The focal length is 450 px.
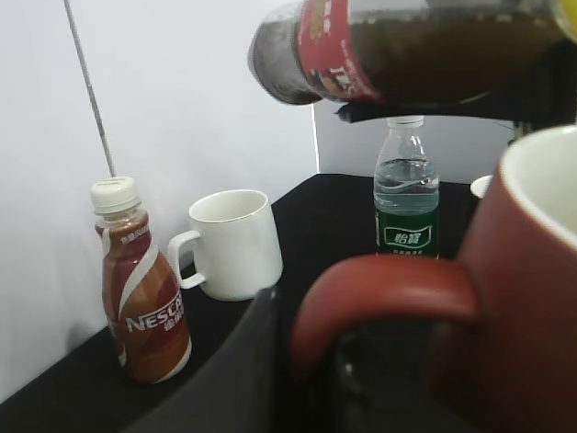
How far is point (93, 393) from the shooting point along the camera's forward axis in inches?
14.13

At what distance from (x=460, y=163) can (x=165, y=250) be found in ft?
1.422

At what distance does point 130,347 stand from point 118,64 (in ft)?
0.839

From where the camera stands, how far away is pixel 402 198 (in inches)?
16.35

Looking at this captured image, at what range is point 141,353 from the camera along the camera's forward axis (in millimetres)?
348

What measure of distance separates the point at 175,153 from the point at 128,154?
6.4 centimetres

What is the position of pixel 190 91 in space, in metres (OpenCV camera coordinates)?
(-0.110, -0.141, 0.504)

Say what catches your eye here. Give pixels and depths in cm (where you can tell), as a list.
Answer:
- cola bottle [406, 50]
- Nescafe bottle [141, 289]: 33.6 cm

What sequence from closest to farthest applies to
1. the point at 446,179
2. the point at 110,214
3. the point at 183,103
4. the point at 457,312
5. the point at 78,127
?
the point at 457,312 < the point at 110,214 < the point at 78,127 < the point at 183,103 < the point at 446,179

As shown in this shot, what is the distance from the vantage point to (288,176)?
0.698m

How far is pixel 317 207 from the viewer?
634mm

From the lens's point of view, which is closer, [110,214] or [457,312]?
[457,312]

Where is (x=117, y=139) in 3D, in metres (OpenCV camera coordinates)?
(-0.163, -0.074, 0.430)

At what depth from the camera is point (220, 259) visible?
17.23 inches

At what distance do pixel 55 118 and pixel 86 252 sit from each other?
0.121m

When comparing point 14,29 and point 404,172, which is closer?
point 14,29

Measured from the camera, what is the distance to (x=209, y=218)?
478 millimetres

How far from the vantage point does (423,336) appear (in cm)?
37.1
